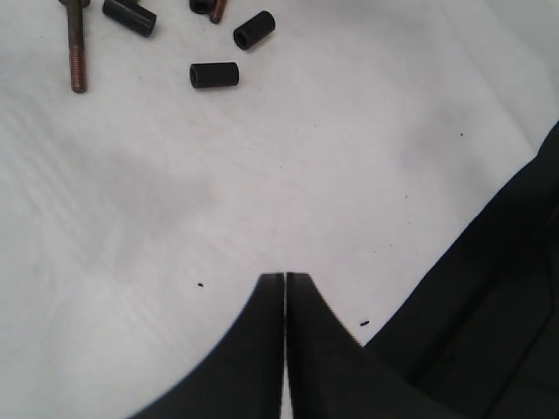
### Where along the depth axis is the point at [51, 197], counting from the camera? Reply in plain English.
0.273 m, roughly.

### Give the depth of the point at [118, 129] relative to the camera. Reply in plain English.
Maybe 0.299 m.

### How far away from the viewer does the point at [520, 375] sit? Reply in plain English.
Roughly 0.381 m.

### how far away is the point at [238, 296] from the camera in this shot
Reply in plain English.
Close to 0.304 m.

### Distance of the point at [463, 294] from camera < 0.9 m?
yes

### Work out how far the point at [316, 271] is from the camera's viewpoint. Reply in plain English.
0.333 m from the camera.

